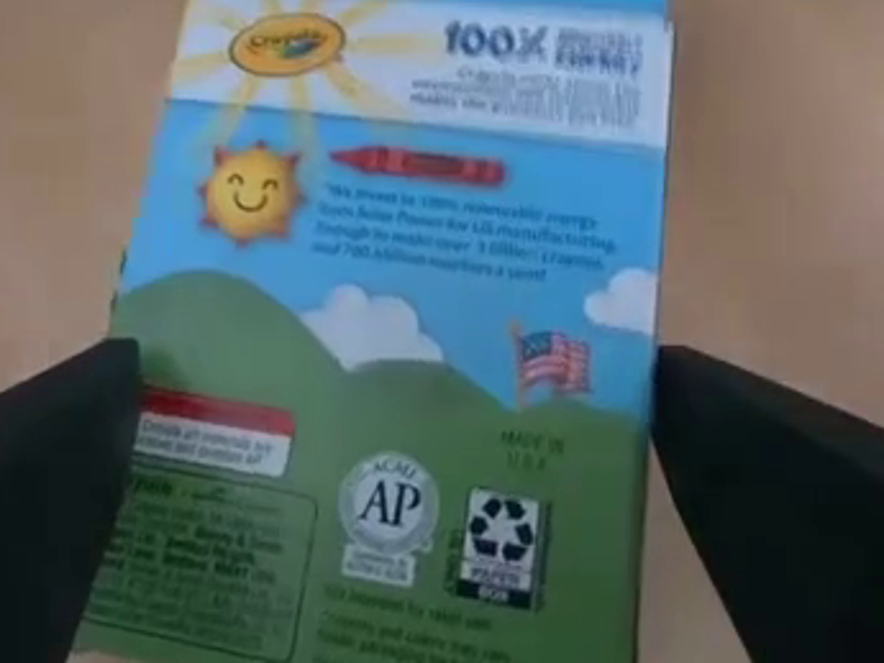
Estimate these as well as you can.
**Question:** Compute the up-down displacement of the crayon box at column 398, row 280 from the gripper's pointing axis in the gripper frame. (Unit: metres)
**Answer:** up: 0.013 meters

